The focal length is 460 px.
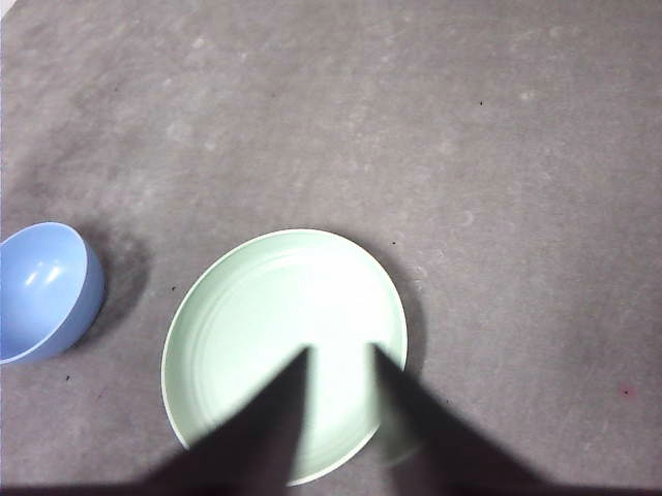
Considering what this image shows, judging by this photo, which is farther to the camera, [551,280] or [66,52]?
[66,52]

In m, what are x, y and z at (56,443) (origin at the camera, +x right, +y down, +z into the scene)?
(-0.242, 0.169, 0.400)

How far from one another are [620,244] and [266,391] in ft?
1.137

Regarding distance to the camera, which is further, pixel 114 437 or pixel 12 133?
pixel 12 133

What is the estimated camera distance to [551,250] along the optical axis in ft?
1.202

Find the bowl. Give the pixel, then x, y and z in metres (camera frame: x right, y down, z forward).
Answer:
[42,289], at (-0.299, 0.044, 0.472)

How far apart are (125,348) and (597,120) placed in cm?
46.6

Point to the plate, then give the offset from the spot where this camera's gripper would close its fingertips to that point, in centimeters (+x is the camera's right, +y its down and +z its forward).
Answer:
(278,300), offset (-5.4, 1.7, 28.4)

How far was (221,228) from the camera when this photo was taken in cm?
46.1

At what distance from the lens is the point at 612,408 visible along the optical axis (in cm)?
30.8

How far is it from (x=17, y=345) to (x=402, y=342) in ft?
1.176

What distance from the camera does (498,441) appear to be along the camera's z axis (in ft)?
1.040

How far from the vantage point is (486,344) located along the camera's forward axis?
13.68 inches

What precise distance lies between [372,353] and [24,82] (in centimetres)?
66.2

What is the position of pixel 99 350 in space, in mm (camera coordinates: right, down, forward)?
(-221, 96, 432)

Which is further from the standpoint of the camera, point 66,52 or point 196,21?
point 66,52

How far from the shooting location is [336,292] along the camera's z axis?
0.399 meters

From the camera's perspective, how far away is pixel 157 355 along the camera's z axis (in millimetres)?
414

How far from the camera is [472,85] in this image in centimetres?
46.3
